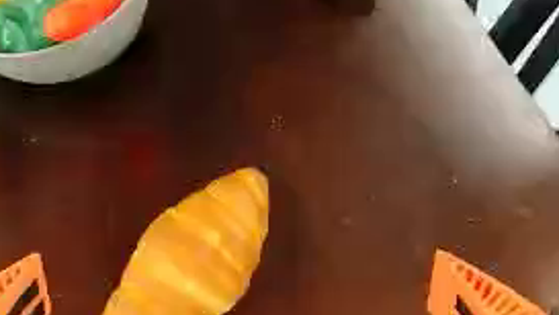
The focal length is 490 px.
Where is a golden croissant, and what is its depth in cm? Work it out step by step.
Location: (193, 260)
Edge pixels: (145, 229), (226, 310)
Apparent size = sqrt((226 - 145)**2 + (310 - 229)**2) = 115 px
Physical size ~ 6.6 cm
Distance from the camera = focal length * physical size / apparent size = 490 * 6.6 / 115 = 28.1 cm
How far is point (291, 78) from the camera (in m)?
0.386
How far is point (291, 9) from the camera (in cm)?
42.1
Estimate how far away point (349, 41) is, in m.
0.397
